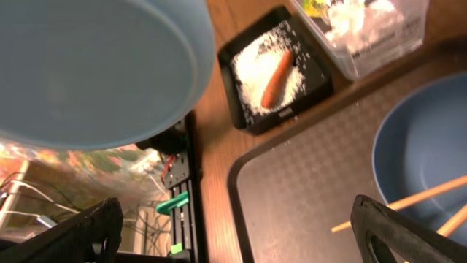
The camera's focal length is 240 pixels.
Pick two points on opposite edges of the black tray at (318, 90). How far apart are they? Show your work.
Physical size ≈ 19.6 cm
Edge pixels: (227, 102), (311, 45)
Apparent size = sqrt((311 - 227)^2 + (102 - 45)^2) = 102 px
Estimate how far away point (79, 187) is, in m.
1.503
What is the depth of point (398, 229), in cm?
6.9
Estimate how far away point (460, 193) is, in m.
0.241
